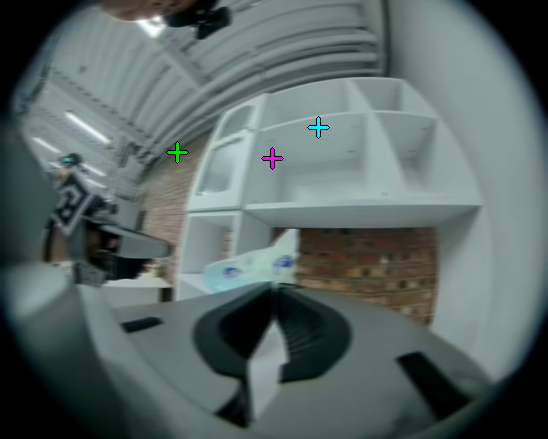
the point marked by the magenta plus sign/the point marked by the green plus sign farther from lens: the point marked by the green plus sign
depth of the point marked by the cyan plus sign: 38.2 cm
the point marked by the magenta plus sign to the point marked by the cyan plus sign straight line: 23.2 cm
